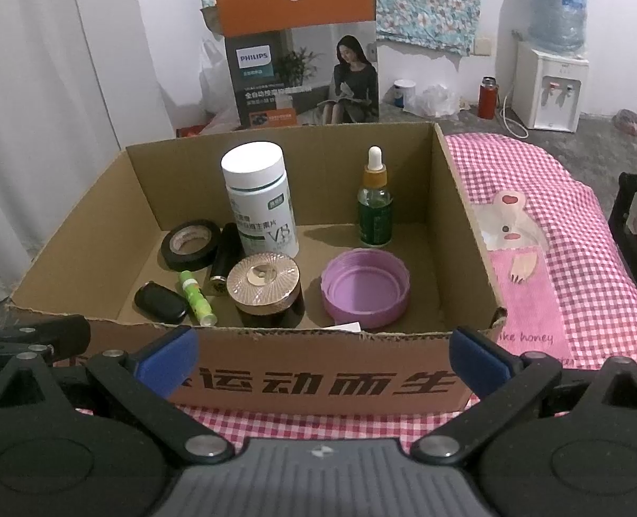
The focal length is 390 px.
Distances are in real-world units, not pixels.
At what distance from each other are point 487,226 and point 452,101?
1389 millimetres

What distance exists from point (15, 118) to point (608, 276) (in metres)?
1.438

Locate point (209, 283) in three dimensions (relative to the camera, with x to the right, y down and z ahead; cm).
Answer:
(-9.6, 2.2, 34.2)

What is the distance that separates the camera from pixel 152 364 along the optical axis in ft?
0.301

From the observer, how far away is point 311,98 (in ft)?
3.711

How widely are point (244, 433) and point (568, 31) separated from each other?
1.730 metres

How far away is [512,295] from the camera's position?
1.036 ft

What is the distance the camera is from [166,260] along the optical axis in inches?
14.94

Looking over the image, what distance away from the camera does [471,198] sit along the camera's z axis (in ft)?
1.369

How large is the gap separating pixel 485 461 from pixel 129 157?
408 millimetres

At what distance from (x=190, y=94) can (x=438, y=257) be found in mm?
1497

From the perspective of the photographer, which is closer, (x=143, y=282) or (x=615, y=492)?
(x=615, y=492)

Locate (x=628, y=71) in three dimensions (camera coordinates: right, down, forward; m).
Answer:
(1.545, -0.905, 1.347)

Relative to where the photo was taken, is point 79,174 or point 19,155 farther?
point 79,174

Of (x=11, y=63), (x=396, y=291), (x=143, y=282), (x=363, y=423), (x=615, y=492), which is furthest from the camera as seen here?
(x=11, y=63)

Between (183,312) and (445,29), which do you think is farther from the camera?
(445,29)

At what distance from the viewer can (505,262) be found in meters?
0.344

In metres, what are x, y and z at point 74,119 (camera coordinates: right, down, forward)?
(-0.882, -0.487, 1.171)

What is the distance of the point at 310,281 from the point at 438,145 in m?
0.162

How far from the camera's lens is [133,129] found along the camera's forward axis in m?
1.393

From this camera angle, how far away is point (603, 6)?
1.174m

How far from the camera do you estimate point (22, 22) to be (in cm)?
82.3

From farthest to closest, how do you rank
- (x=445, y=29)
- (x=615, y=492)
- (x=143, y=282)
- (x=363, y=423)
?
1. (x=445, y=29)
2. (x=143, y=282)
3. (x=363, y=423)
4. (x=615, y=492)
